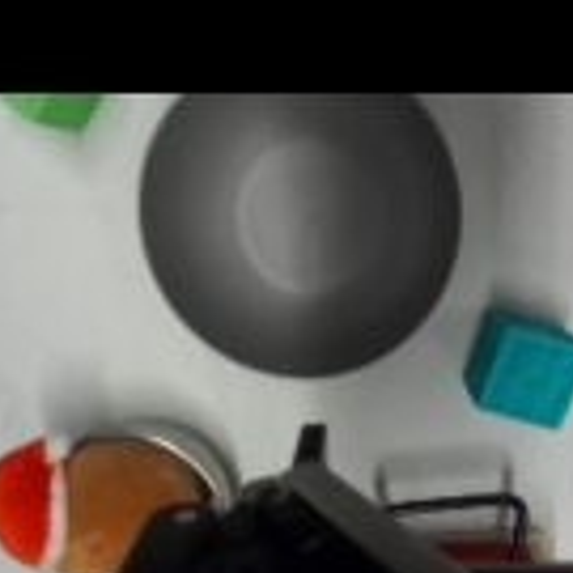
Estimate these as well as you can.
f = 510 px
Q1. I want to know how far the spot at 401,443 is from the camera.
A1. About 35.5 centimetres.

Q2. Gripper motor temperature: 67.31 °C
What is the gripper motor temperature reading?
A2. 67.31 °C

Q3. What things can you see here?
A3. A dark grey bowl, a teal block, part of a green block, a brown and red item by a metallic rim, a black wire frame and a black gripper.

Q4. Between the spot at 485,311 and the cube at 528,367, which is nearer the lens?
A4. That would be the cube at 528,367.

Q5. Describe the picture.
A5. A robot gripper reaches in from the bottom over a white surface, with a large empty dark grey bowl ahead of it and colored blocks and other items around it.

